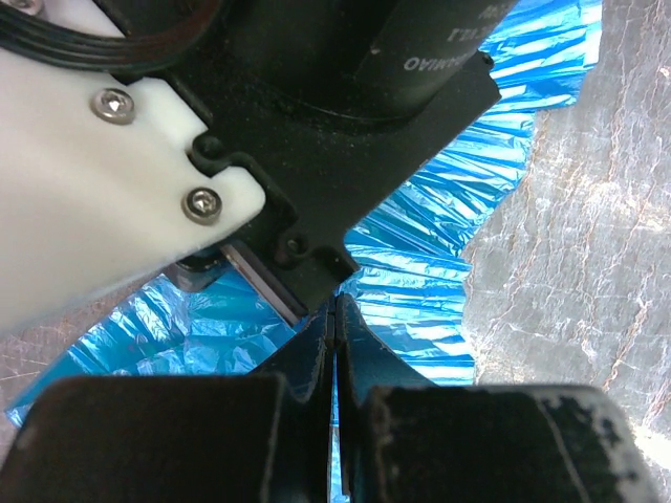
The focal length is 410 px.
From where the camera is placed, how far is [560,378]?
0.648 feet

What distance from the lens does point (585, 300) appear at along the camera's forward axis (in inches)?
7.54

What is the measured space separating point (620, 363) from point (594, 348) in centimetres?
1.4

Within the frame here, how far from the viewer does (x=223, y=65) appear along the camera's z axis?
0.232ft

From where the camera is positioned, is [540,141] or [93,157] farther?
[540,141]

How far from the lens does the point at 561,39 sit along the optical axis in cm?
17.5

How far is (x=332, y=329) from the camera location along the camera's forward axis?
0.372ft

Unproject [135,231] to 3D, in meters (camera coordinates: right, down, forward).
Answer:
(-0.030, -0.003, 0.060)

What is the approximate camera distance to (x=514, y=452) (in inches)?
1.18

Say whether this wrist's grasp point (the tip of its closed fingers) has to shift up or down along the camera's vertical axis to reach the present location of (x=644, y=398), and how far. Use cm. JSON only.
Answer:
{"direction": "down", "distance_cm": 5.0}

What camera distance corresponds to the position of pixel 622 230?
0.186 m

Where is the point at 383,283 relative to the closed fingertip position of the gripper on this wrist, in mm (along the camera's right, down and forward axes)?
(21, -5, 40)

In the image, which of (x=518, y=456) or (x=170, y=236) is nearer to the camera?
(x=518, y=456)

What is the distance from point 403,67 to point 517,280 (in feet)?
0.500

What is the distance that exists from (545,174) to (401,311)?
0.300 feet

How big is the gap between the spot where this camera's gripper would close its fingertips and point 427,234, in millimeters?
64

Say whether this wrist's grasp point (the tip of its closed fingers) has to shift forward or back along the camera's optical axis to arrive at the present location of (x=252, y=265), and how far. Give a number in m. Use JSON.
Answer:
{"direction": "back", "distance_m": 0.075}

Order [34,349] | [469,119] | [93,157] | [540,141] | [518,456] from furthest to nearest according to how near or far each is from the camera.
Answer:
[34,349] > [540,141] > [469,119] > [93,157] > [518,456]

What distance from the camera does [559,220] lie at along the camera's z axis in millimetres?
188

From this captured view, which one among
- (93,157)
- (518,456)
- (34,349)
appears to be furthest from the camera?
(34,349)

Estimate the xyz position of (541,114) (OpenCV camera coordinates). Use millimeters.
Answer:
(90, -62, 184)

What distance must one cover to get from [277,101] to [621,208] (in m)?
0.178

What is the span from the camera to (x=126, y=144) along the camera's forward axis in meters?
0.063

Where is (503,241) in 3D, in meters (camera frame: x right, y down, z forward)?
(0.076, -0.005, 0.192)

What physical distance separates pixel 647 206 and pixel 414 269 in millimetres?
108

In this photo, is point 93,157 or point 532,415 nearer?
point 532,415

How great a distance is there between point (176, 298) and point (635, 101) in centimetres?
24.0
